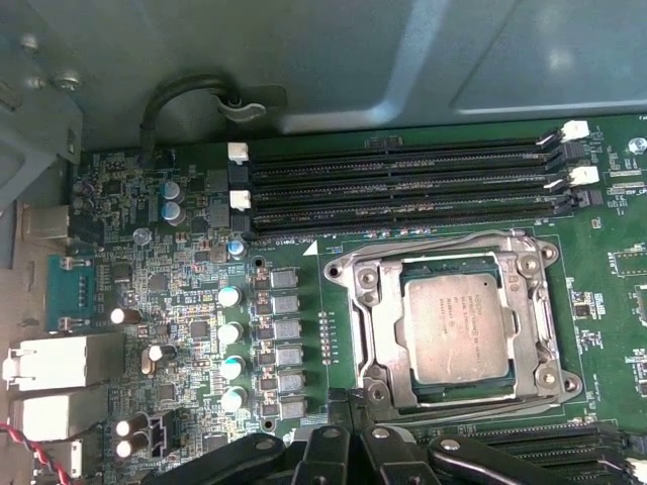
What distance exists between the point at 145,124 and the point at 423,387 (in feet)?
0.482

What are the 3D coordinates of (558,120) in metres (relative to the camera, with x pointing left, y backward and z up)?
(-0.110, -0.186, 0.059)

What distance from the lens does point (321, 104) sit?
0.555 feet

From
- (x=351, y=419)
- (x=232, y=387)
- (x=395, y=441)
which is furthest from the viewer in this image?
(x=232, y=387)

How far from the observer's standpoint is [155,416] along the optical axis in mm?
150

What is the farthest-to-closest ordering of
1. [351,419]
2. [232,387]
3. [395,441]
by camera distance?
[232,387], [351,419], [395,441]

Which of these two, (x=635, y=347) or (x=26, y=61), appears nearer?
(x=26, y=61)

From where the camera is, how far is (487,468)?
9.3 centimetres

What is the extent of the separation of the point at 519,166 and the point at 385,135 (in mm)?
61

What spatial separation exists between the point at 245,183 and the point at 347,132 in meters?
0.055

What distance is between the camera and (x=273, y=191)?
174 mm

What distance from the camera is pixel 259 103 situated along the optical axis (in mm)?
162

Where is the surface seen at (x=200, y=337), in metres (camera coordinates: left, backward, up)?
(0.051, -0.166, -0.038)

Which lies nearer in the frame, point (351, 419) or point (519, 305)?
point (351, 419)

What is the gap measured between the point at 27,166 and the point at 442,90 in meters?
0.148

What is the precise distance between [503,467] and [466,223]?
105 mm

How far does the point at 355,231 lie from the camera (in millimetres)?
175

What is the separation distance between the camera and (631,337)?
0.170m

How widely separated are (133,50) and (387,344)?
13.7cm

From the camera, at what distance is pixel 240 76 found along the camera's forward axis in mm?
145

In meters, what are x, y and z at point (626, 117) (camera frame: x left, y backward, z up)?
(-0.144, -0.188, 0.061)

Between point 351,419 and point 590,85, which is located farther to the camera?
point 590,85

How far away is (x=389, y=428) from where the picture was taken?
0.116 meters
